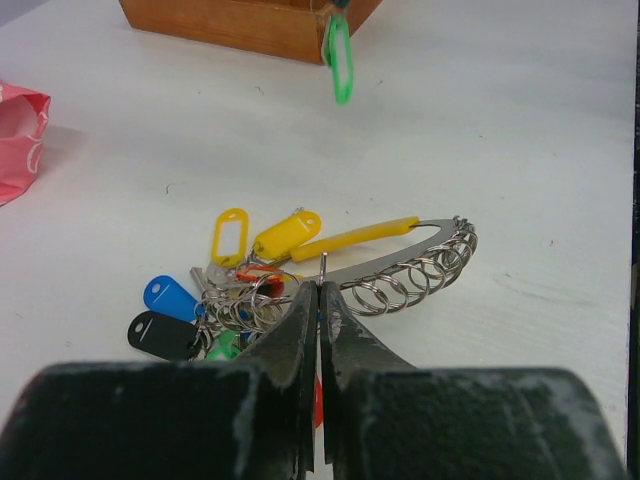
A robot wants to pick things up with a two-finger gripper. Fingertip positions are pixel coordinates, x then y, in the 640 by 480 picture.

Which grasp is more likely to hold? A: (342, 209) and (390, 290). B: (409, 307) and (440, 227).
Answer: A

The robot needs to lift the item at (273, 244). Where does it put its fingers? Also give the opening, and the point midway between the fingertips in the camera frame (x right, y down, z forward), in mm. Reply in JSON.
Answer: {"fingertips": [[357, 276], [364, 219]], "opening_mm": 43, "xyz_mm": [21, 5, 239]}

